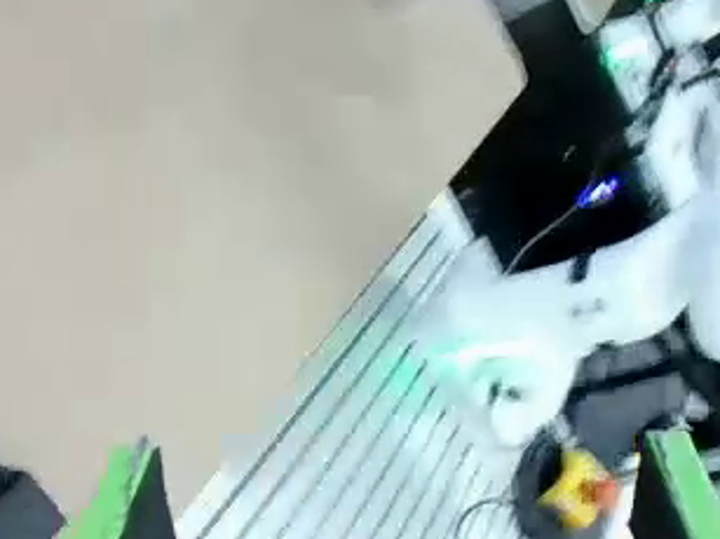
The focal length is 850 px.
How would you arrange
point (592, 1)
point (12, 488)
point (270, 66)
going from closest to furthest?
point (12, 488)
point (270, 66)
point (592, 1)

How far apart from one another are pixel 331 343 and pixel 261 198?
29.3 centimetres

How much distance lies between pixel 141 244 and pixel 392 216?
27.0 centimetres

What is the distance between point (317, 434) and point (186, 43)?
0.389 metres

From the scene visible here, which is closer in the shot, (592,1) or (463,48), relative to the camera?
(463,48)

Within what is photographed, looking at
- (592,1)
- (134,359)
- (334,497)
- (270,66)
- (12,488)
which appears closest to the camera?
(12,488)

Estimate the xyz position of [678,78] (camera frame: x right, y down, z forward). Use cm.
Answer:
(87.9, -52.4, 219.0)

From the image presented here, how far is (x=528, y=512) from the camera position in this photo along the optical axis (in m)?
1.017

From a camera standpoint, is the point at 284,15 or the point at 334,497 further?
the point at 334,497

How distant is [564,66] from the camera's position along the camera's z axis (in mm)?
1841

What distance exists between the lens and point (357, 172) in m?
0.675

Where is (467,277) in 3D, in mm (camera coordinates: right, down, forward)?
(130, 10, 1018)

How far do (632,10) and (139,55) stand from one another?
1917mm

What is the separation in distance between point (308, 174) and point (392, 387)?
1.119 feet

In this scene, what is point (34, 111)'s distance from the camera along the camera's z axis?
43.9cm

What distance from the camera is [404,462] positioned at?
87.3cm

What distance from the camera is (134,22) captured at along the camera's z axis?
517 millimetres

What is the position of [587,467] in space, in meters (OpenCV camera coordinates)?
(0.290, 0.258, 1.048)

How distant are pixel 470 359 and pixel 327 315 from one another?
1.308ft

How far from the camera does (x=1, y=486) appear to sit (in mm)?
331

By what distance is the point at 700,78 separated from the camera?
2242 millimetres

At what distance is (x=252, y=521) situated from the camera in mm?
685
